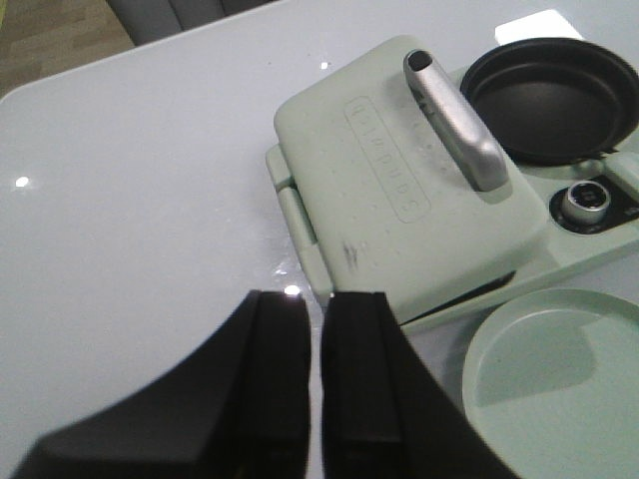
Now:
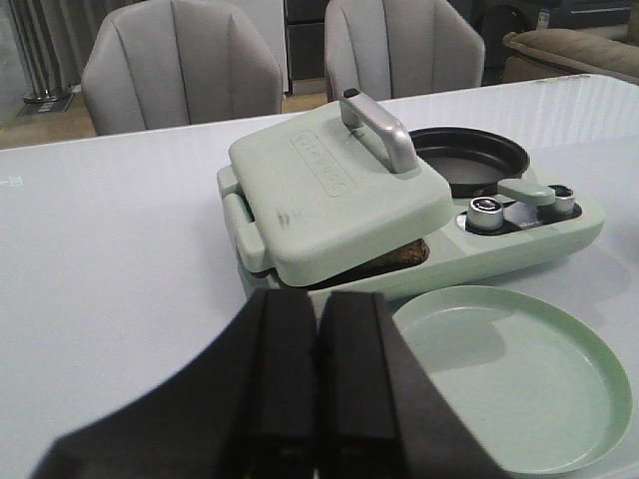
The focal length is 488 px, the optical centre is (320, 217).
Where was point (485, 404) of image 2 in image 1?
[571, 440]
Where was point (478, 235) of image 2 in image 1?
[575, 232]
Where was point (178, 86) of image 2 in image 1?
out of view
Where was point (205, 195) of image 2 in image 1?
[256, 141]
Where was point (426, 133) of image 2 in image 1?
[510, 51]
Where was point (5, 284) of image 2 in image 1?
[81, 283]
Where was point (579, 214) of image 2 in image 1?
out of view
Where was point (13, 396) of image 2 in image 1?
hidden
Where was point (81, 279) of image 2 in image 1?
[151, 273]
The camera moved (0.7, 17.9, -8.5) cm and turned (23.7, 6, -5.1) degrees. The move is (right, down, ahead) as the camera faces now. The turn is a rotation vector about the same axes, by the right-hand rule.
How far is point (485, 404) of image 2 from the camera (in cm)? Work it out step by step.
Match in image 1: (571, 440)
Lens distortion: small
Without the rotation = (571, 440) rotated by (-23.7, -6, 5.1) degrees = (549, 769)
Disparity in y = 769 - 404 = 365 px
Pixels from centre = 769 - 217 = 552 px
Depth = (focal length · move down - pixels from centre · move ahead) / disparity = (488 · 17.9 - 552 · (-8.5)) / 365 = (8735.2 - (-4692)) / 365 = 13427.2 / 365 = 36.8 cm
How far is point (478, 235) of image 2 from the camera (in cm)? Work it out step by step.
Match in image 1: (575, 232)
Lens distortion: small
Without the rotation = (575, 232) rotated by (-23.7, -6, 5.1) degrees = (525, 466)
Disparity in y = 466 - 235 = 231 px
Pixels from centre = 466 - 217 = 249 px
Depth = (focal length · move down - pixels from centre · move ahead) / disparity = (488 · 17.9 - 249 · (-8.5)) / 231 = (8735.2 - (-2116.5)) / 231 = 10851.7 / 231 = 47.0 cm
